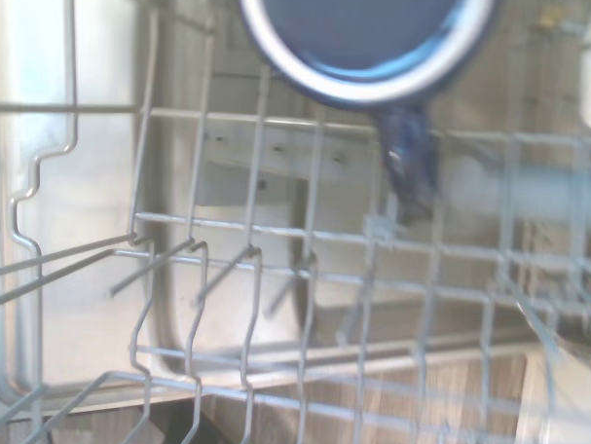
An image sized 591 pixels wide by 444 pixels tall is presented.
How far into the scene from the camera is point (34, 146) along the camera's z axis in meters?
0.430

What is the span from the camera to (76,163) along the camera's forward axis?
1.437 ft

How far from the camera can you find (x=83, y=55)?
1.372 feet

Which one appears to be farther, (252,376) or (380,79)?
(252,376)

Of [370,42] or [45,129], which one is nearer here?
[370,42]

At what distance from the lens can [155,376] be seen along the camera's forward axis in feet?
1.571

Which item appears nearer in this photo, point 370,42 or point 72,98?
point 370,42

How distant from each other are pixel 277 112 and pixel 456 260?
0.213 meters

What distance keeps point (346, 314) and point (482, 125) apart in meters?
0.200

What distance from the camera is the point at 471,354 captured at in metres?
0.554

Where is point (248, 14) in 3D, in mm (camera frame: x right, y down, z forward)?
(-17, -77, 218)

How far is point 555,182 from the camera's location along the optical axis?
0.290m

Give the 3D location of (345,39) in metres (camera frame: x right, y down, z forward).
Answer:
(0.018, -0.066, 0.210)

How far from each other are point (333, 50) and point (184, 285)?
302 mm

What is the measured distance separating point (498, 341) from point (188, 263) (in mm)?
303

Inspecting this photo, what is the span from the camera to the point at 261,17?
0.216m

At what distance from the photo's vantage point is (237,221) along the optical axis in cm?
47.5
